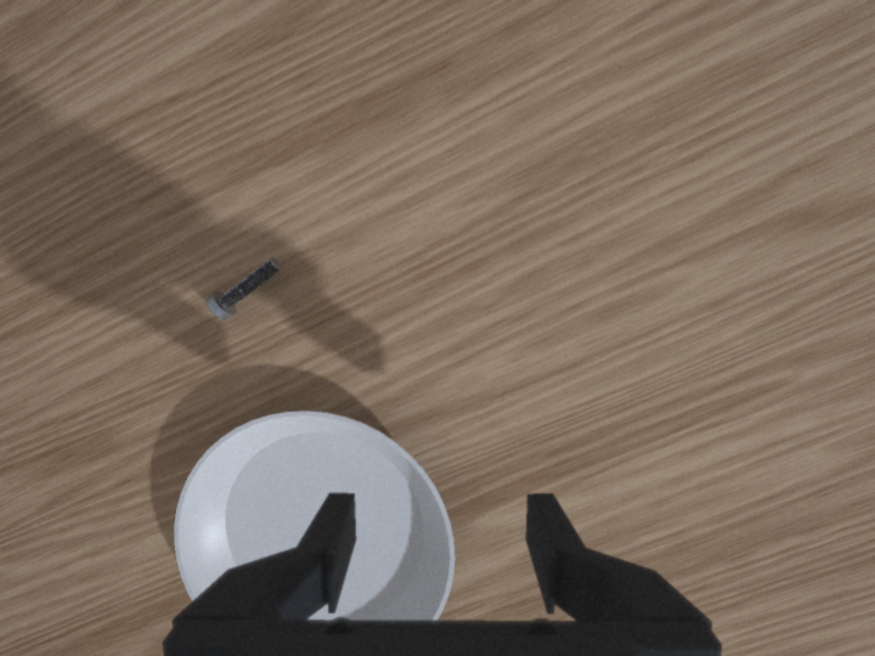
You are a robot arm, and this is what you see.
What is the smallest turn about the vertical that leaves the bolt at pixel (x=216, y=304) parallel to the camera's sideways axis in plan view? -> Approximately 36 deg.
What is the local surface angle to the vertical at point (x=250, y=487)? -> Approximately 90 deg.
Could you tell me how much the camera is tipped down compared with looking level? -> Approximately 82 deg.
